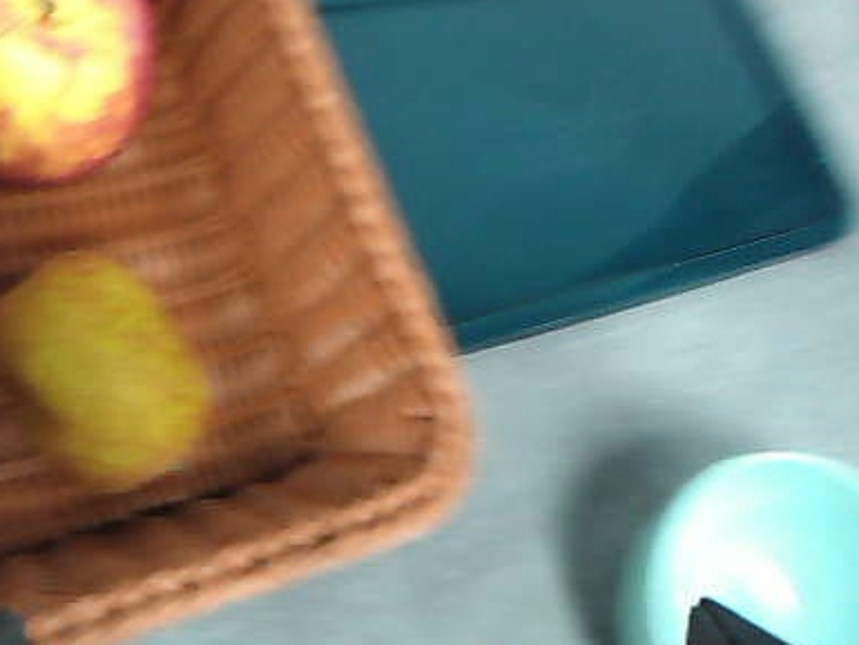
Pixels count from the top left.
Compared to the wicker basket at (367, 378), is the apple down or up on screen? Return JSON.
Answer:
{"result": "up"}
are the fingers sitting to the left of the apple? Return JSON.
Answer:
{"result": false}
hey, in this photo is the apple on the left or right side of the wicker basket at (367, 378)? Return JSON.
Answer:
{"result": "left"}
